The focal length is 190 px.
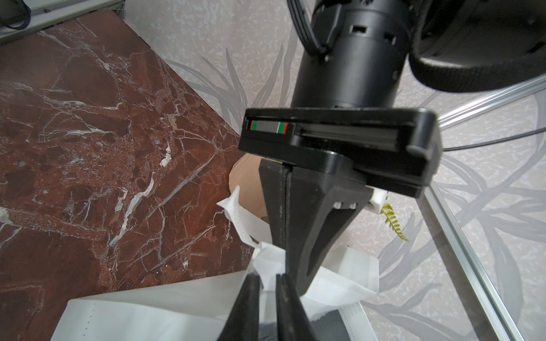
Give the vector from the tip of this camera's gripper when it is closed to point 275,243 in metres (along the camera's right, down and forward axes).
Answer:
(0.004, -0.011, 0.019)

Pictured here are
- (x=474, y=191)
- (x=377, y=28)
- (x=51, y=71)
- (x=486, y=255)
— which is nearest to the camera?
(x=377, y=28)

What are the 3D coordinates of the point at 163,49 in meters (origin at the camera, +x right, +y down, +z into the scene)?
(-0.275, -0.303, 0.507)

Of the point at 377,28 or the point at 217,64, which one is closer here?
the point at 377,28

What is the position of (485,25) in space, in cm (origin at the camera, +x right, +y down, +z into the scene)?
(10.5, -6.6, 9.2)

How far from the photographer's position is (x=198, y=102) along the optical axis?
0.50m

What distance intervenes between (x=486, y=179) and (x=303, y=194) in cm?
60.5

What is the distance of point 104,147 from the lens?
29.9 cm

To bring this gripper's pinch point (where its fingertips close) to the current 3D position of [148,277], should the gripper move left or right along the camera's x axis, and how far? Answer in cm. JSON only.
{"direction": "left", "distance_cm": 17.7}

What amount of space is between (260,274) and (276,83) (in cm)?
53.3

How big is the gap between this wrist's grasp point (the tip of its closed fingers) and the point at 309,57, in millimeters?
110

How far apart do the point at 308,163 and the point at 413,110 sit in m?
0.04

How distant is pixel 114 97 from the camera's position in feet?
1.11

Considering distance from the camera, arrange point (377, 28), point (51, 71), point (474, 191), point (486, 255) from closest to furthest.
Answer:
1. point (377, 28)
2. point (51, 71)
3. point (486, 255)
4. point (474, 191)

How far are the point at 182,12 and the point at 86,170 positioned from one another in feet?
1.29

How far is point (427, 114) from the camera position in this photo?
6.3 centimetres

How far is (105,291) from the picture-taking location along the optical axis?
0.797 feet

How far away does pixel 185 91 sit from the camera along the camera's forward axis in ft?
1.57

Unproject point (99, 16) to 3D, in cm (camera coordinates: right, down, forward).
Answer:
(-32.4, -28.0, 36.9)

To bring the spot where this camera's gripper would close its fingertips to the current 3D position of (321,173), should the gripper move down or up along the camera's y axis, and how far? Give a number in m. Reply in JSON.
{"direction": "up", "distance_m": 0.050}

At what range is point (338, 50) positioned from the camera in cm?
9.2

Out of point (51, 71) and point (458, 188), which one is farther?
point (458, 188)

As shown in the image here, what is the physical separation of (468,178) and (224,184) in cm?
59.6

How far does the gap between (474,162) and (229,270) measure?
2.080 feet

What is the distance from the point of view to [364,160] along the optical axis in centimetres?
9.0

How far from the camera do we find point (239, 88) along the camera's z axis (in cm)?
56.7

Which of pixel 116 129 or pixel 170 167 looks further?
pixel 170 167
